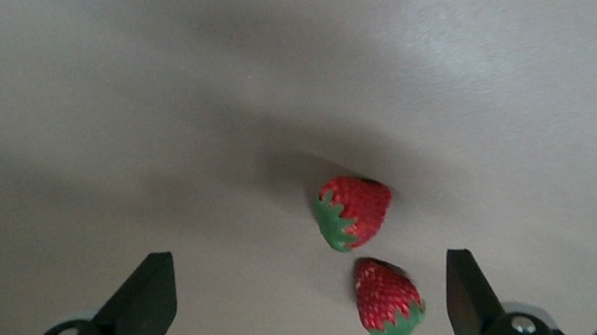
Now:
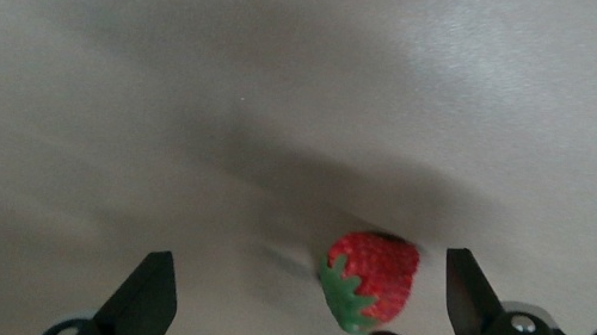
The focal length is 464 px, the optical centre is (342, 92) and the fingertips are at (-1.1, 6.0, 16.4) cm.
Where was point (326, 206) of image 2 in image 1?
[318, 157]
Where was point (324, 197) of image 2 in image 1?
[316, 150]
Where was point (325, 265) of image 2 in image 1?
[317, 198]
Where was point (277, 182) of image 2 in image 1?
[279, 140]
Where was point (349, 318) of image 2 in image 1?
[335, 237]
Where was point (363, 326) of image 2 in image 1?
[347, 242]
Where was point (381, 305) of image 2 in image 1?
[360, 226]
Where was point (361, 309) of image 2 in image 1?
[344, 228]
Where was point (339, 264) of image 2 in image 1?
[327, 197]
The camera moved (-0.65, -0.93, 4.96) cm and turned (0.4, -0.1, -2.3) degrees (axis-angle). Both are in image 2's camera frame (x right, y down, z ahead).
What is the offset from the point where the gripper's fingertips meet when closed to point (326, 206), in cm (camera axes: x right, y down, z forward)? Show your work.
Match in image 1: (318, 157)
Lens distortion: small
Corrected for the turn = (318, 157) rotated by (-0.4, 0.1, 2.3) degrees = (316, 159)
Shift in y = 159 − 206 = -47 px
Pixels from centre = 159 − 92 = 67 px
Depth = (focal length × move down − pixels from centre × move ahead) / shift = (464 × (-0.93) − 67 × 4.96) / (-47) = (-431.52 − 332.32) / (-47) = -763.84 / (-47) = 16.3 cm
Right of the camera = (x − centre x) × depth / focal length = (326 − 342) × 16.3 / 464 = -0.6 cm
Down from the camera = (y − centre y) × depth / focal length = (206 − 92) × 16.3 / 464 = 4.0 cm
From the fingertips = (right, down, depth) − fingertips = (-0.6, 4.0, 16.3) − (-1.1, 6.0, 16.4) = (0.5, -2.0, -0.1) cm
Is that point where the fingertips would close? no
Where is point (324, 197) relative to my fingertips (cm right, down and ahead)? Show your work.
Match in image 1: (316, 150)
Lens distortion: small
Corrected for the turn = (316, 150) rotated by (-0.4, 0.1, 2.3) degrees = (314, 152)
Shift in y = 152 − 197 = -45 px
Pixels from centre = 152 − 92 = 60 px
Depth = (focal length × move down − pixels from centre × move ahead) / shift = (464 × (-0.93) − 60 × 4.96) / (-45) = (-431.52 − 297.6) / (-45) = -729.12 / (-45) = 16.2 cm
Right of the camera = (x − centre x) × depth / focal length = (324 − 342) × 16.2 / 464 = -0.6 cm
Down from the camera = (y − centre y) × depth / focal length = (197 − 92) × 16.2 / 464 = 3.7 cm
From the fingertips = (right, down, depth) − fingertips = (-0.6, 3.7, 16.2) − (-1.1, 6.0, 16.4) = (0.5, -2.3, -0.2) cm
Is that point where the fingertips would close? no
